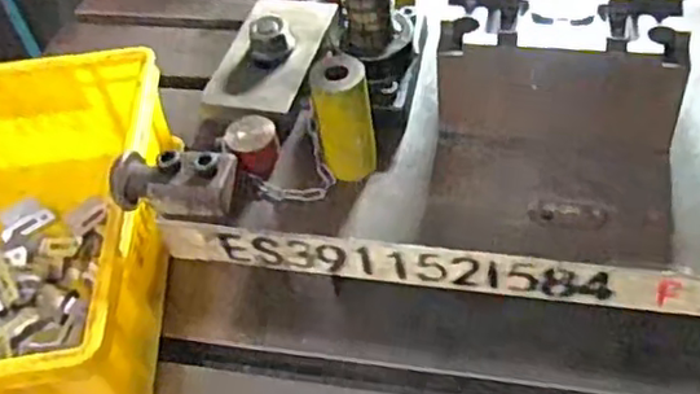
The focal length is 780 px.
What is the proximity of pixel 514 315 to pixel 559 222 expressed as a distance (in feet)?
0.415

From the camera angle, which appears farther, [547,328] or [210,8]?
[210,8]

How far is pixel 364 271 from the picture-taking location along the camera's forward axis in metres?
0.596

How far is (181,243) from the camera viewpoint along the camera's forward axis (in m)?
0.623

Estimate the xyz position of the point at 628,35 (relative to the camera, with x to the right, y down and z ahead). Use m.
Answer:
(0.197, -0.114, 0.533)

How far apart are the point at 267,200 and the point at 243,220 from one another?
0.96 inches

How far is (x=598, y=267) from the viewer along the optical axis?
0.537 m

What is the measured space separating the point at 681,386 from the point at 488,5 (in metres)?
0.348

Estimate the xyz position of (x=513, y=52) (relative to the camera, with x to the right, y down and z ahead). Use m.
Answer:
(0.121, -0.107, 0.560)

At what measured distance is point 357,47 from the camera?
2.128 feet

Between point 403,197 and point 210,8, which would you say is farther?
point 210,8

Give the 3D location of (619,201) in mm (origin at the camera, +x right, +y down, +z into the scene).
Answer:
(201, 3, 568)

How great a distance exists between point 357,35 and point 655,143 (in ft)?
0.834

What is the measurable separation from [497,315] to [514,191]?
0.122m

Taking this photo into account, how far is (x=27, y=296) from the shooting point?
701mm

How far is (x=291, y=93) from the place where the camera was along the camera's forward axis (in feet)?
2.182

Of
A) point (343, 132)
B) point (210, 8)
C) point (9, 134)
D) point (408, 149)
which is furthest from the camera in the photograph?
point (210, 8)

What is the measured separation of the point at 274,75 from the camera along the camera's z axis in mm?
667

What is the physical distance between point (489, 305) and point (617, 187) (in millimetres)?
160

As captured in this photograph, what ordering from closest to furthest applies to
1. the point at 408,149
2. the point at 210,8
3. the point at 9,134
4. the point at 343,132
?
the point at 343,132 < the point at 408,149 < the point at 9,134 < the point at 210,8

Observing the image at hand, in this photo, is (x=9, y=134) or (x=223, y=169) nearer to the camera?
(x=223, y=169)

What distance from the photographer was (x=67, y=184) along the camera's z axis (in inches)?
31.74

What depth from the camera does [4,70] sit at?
76.3 cm
